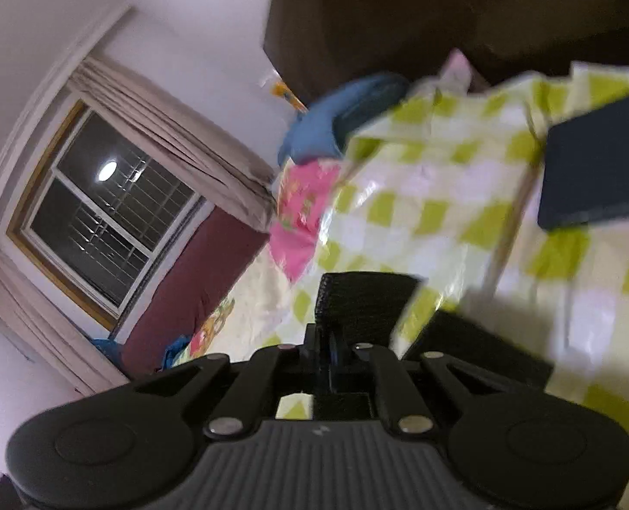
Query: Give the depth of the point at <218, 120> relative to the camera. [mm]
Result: 2135 mm
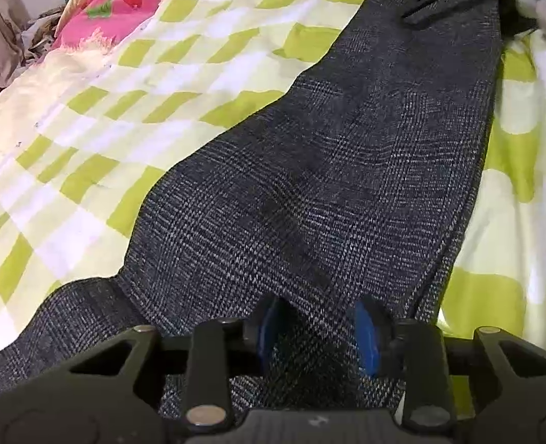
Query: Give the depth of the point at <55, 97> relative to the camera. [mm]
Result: 547 mm
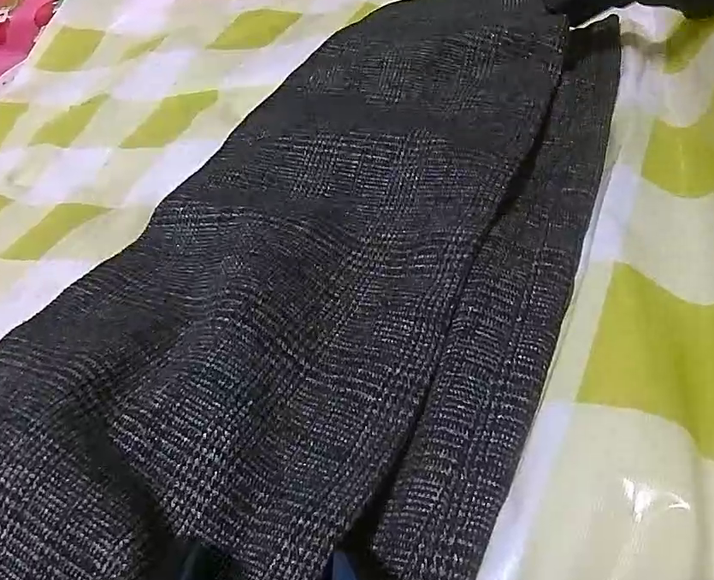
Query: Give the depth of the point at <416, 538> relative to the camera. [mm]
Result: 137 mm
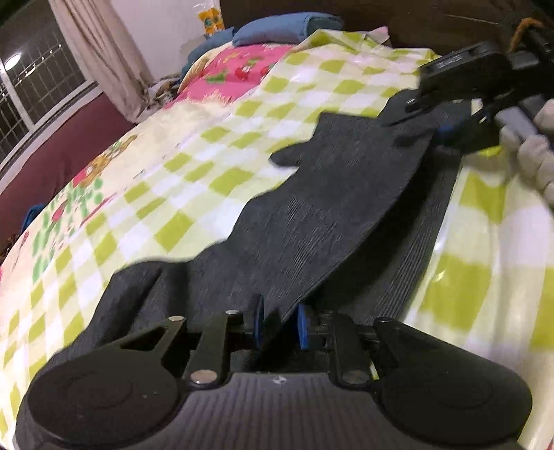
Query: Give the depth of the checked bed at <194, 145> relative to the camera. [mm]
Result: 535 mm
